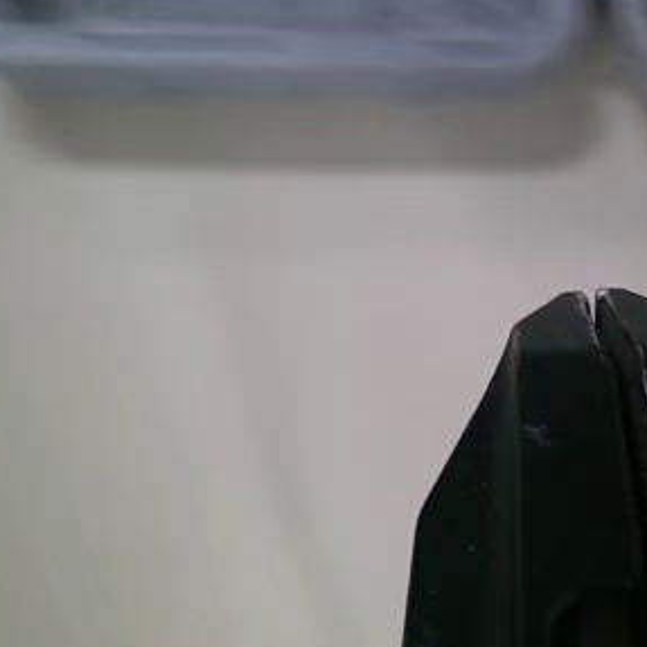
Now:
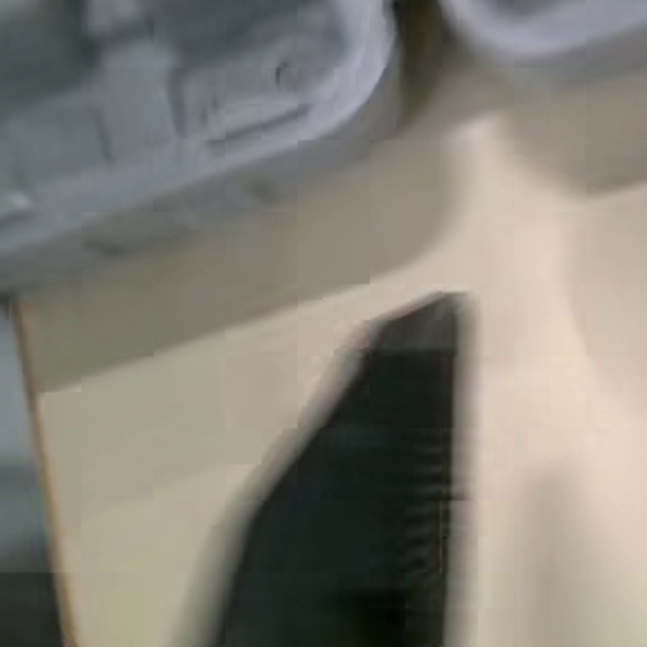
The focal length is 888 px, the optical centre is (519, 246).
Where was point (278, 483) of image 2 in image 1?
on the gripper
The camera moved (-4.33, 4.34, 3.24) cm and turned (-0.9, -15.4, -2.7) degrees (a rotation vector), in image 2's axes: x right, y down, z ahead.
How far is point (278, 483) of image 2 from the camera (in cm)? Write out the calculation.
Same point in image 1: it moves with the camera, so can't triangulate
Estimated depth ≈ 7.1 cm
